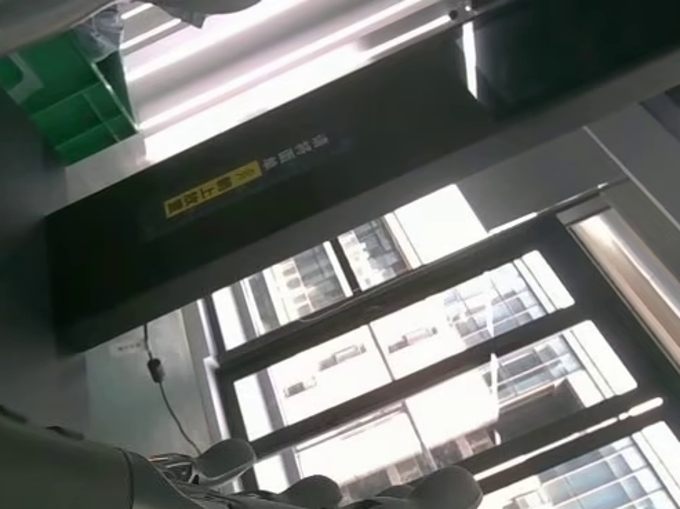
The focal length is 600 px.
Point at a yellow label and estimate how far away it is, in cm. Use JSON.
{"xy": [247, 173], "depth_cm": 48.2}
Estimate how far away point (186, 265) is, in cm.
46.0
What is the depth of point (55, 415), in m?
0.429
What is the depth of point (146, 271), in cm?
47.0
